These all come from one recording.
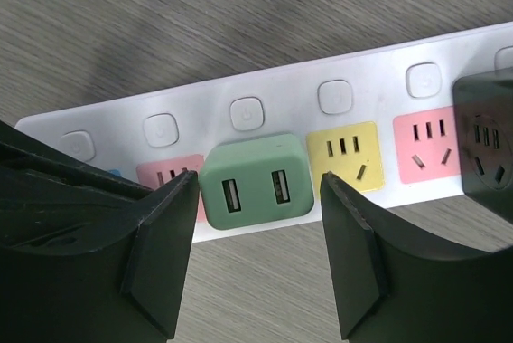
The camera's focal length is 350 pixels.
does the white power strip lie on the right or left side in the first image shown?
Right.
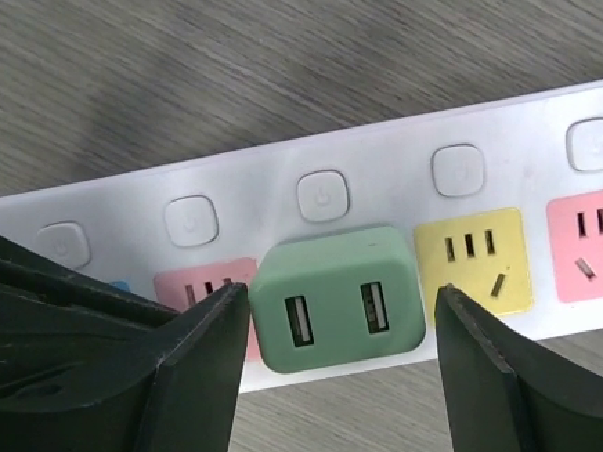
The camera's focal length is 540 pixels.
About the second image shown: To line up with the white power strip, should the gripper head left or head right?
Right.
